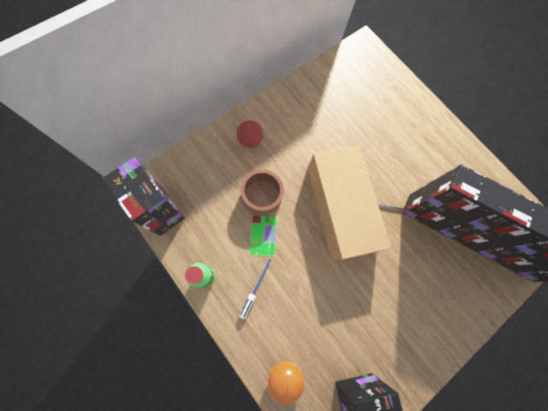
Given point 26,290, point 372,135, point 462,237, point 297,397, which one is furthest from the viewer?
point 26,290

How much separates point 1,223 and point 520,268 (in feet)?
6.61

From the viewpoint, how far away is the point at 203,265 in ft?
1.78

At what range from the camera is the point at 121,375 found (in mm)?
1311

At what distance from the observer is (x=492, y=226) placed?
21.82 inches

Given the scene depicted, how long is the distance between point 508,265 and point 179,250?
0.71 m

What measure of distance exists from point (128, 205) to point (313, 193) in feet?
1.26

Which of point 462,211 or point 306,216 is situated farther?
point 306,216

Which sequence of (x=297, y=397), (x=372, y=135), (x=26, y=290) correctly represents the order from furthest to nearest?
(x=26, y=290) > (x=372, y=135) > (x=297, y=397)

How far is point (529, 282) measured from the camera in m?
0.67

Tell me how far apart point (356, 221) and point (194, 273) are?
325 millimetres

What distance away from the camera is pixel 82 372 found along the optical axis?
4.280ft

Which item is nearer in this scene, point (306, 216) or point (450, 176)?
point (450, 176)

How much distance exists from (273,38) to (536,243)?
694 millimetres

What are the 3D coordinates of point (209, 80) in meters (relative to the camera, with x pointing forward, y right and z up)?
(0.697, -0.151, 0.293)

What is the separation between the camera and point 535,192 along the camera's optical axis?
167.3cm

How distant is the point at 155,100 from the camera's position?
0.64 meters

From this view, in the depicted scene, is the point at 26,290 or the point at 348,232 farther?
the point at 26,290

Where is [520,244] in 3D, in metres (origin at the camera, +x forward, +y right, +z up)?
(0.561, 0.462, -0.073)

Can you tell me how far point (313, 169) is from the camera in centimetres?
65.2

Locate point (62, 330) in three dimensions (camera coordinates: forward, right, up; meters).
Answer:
(1.343, -0.949, -0.560)

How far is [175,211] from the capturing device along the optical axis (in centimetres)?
58.3

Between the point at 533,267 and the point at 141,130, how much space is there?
89.1cm
